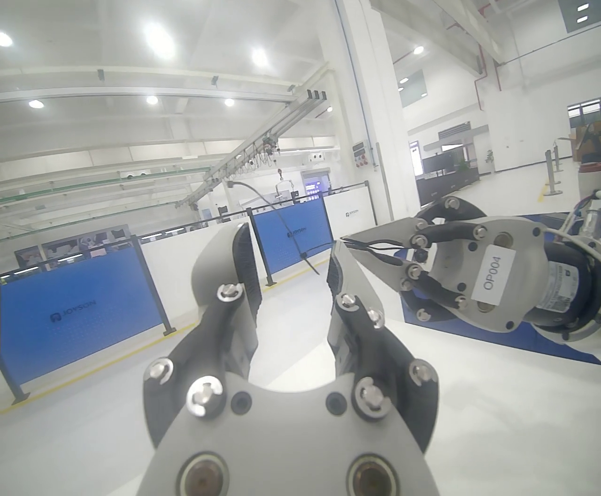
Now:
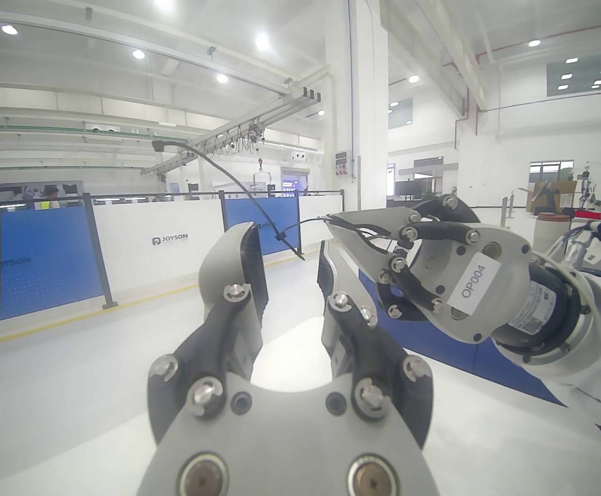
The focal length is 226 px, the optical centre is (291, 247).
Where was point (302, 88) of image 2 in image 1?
[306, 91]
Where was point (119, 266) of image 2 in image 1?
[172, 294]
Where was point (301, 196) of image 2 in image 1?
[326, 196]
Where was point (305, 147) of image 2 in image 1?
[321, 147]
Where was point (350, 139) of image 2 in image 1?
[364, 128]
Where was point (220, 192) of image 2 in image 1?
[248, 209]
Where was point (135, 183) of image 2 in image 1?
[172, 217]
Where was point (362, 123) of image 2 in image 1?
[373, 109]
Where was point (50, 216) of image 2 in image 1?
[105, 261]
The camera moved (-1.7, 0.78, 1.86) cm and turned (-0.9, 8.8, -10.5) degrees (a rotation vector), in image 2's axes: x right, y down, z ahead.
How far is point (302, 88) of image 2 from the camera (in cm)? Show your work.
Match in image 1: (306, 91)
Lens distortion: small
Without the rotation = (306, 91) rotated by (0.9, -8.8, 10.5) degrees = (300, 89)
Parallax in x = 300 - 302 = -2 px, too small to triangulate
Depth by eye: about 413.1 cm
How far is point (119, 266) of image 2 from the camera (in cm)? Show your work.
Match in image 1: (172, 294)
Lens distortion: small
Without the rotation = (172, 294) rotated by (0.9, -8.8, 10.5) degrees = (117, 267)
Parallax in x = 117 - 119 = -2 px, too small to triangulate
Depth by eye: about 241.6 cm
